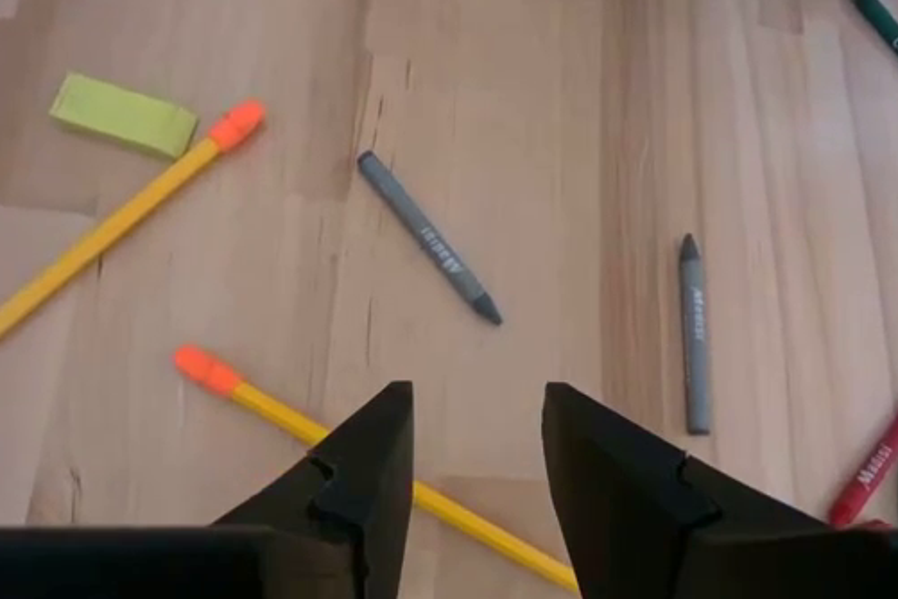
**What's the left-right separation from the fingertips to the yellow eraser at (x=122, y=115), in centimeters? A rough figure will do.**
left by 13 centimeters

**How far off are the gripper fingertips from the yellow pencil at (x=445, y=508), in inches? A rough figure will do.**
4 inches

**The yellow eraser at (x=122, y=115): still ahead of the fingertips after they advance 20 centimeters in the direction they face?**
nope

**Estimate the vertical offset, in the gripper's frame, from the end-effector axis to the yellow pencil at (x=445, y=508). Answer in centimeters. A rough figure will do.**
down by 9 centimeters

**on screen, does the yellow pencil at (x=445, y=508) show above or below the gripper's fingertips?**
below

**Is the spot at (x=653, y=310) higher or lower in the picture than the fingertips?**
higher

